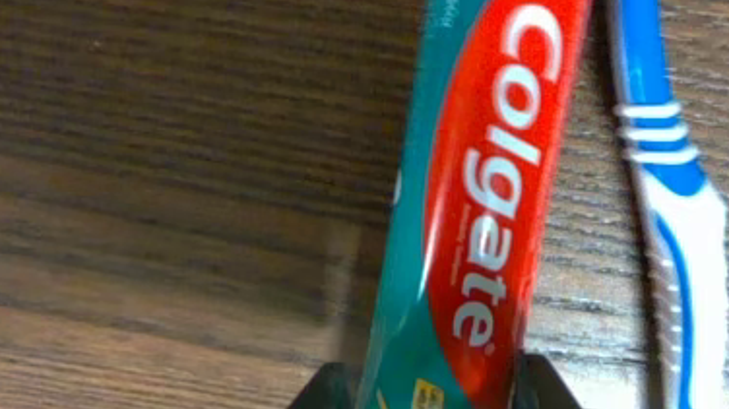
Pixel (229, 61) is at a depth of 10.4cm.
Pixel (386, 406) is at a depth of 8.4cm.
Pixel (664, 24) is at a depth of 9.5cm.
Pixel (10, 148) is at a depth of 11.2cm.
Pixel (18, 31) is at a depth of 10.6cm.
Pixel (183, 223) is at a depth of 11.2cm.
